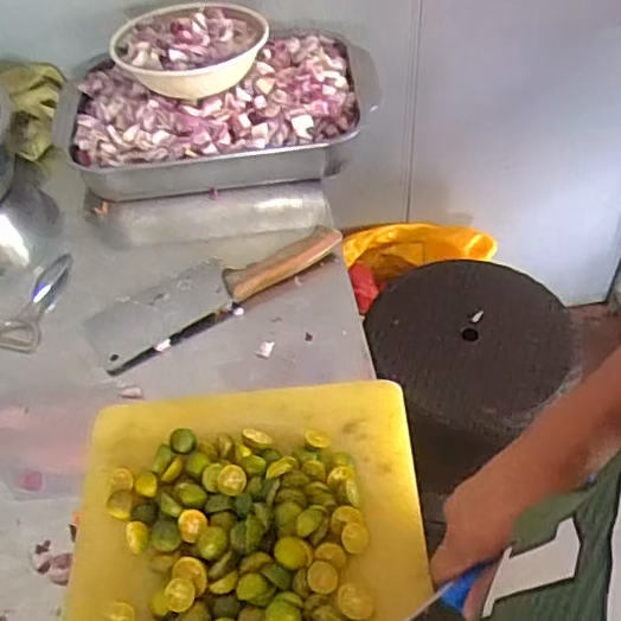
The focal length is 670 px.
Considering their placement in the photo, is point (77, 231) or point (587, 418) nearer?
point (587, 418)

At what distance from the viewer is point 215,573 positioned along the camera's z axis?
0.533 metres

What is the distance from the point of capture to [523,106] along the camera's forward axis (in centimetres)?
122.2

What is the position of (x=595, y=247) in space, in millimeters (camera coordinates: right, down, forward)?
(632, -141, 1475)

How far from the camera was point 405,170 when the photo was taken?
4.328 feet

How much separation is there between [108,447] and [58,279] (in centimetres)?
27.8

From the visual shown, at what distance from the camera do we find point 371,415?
0.627 m

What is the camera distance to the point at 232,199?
89.3cm

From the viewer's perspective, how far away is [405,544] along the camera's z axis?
0.557 meters

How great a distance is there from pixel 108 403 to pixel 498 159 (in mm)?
934

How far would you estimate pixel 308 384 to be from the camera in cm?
68.3

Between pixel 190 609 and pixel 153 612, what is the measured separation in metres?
0.033

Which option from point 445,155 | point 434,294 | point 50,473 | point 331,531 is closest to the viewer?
point 331,531

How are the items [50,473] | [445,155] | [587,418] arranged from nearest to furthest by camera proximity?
[587,418], [50,473], [445,155]

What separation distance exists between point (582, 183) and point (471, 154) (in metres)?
0.255

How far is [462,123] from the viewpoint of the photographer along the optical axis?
1.244 m

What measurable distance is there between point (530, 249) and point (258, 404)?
39.76 inches

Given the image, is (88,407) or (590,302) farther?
(590,302)

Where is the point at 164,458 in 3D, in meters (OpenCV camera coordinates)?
(-0.132, 0.134, 0.602)

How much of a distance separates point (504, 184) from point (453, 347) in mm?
561

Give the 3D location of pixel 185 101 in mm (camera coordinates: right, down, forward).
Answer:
(-162, -270, 860)

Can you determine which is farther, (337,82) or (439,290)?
(439,290)

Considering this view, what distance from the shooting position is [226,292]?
29.93 inches
